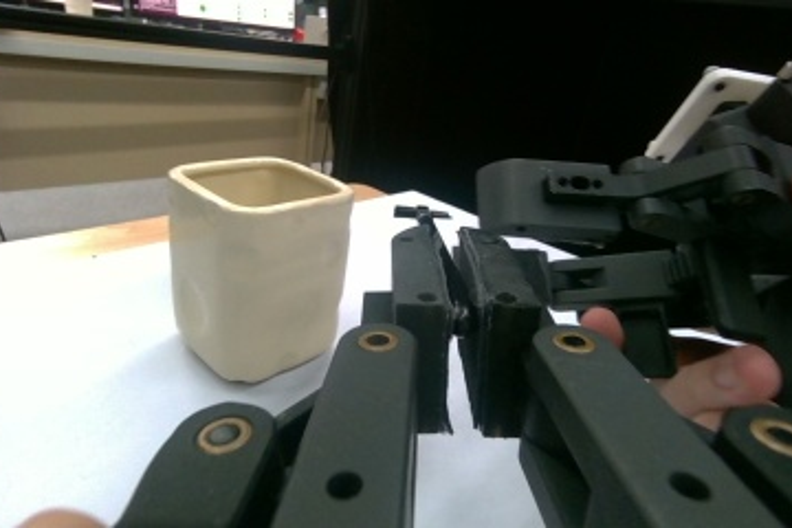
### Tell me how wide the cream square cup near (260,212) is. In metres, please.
0.094 metres.

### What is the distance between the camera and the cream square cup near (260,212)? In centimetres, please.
22.0 centimetres.

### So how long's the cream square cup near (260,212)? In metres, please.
0.133 metres.

